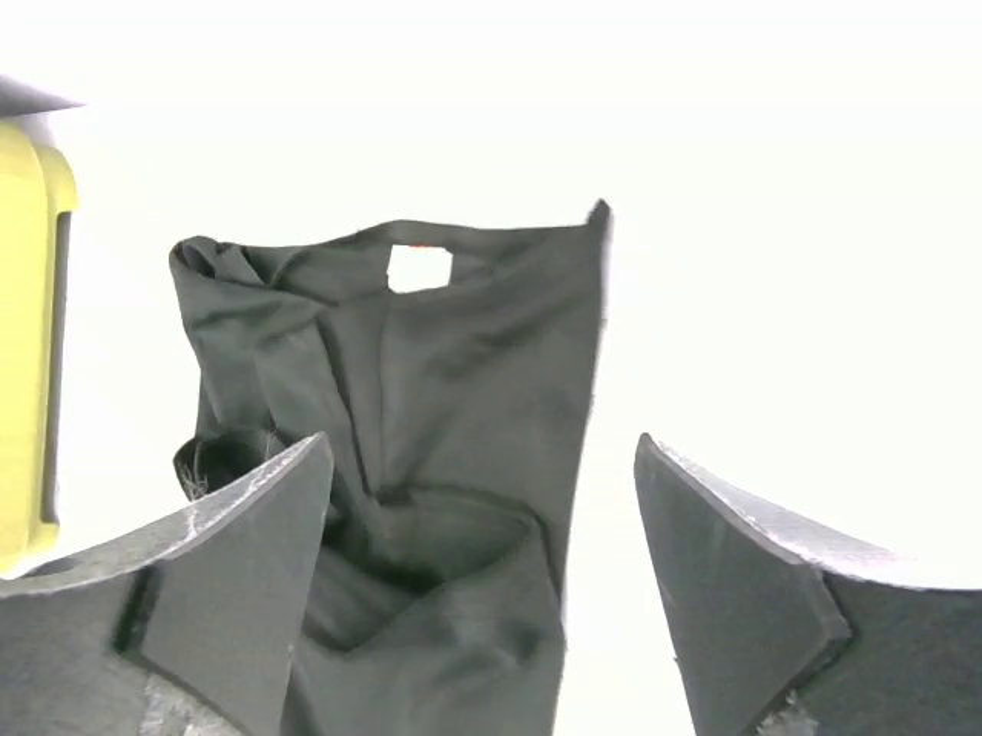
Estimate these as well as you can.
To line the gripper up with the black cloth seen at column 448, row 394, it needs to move 1.6 cm left.
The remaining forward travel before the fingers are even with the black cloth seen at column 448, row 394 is 9.2 cm.
